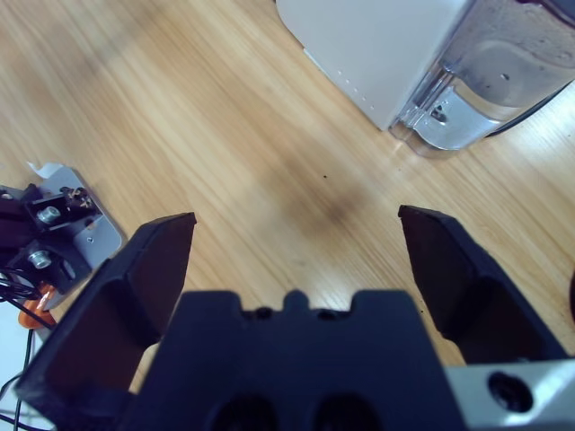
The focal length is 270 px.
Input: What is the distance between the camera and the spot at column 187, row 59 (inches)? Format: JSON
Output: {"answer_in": 11.5}
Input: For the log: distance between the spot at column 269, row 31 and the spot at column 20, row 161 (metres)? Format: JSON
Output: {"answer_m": 0.311}
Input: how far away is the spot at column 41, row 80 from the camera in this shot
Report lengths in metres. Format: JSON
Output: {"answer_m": 0.296}
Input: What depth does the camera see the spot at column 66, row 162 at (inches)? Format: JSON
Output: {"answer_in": 11.2}
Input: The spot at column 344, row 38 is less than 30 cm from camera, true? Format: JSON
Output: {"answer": true}
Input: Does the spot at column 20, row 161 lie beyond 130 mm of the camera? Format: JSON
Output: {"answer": true}
